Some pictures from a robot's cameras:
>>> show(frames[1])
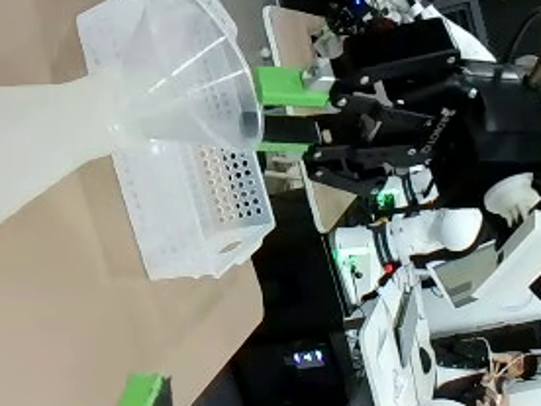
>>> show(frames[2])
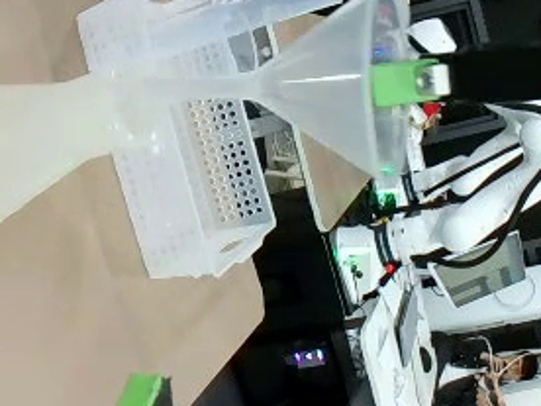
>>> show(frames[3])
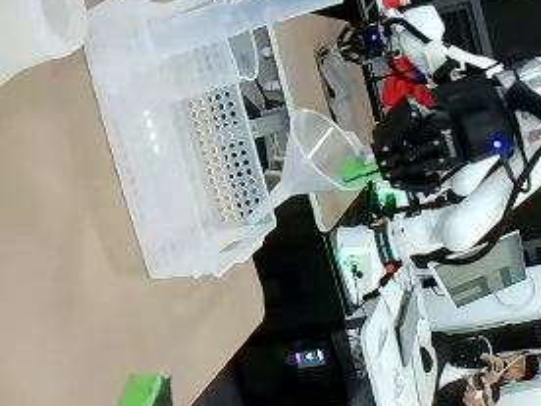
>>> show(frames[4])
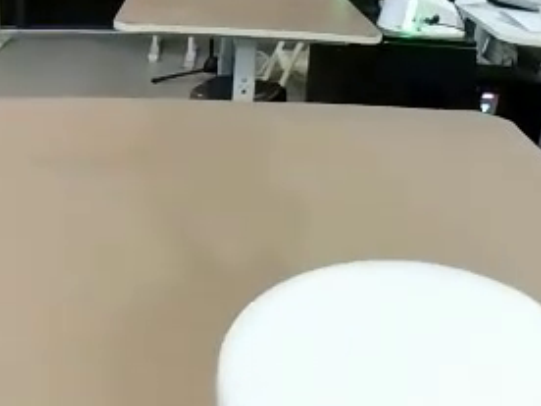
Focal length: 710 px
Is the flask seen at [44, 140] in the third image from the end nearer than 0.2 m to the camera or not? No.
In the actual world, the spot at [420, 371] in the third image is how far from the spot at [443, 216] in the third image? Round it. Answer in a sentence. That's roughly 0.89 m.
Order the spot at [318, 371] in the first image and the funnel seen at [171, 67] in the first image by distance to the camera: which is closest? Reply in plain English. The funnel seen at [171, 67] in the first image, it seems.
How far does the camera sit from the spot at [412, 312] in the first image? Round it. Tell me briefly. Looks like 2.51 m.
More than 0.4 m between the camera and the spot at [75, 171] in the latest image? Yes.
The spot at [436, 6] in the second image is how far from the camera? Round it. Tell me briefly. Around 4.63 m.
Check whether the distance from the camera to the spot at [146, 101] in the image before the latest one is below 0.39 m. No.
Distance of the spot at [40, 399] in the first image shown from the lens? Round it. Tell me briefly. Maybe 0.49 m.
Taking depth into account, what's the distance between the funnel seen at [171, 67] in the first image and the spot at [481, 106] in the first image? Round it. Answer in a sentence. My estimate is 0.17 m.
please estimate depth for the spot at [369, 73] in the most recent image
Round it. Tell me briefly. About 1.74 m.
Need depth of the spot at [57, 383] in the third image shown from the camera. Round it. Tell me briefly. 0.52 m from the camera.
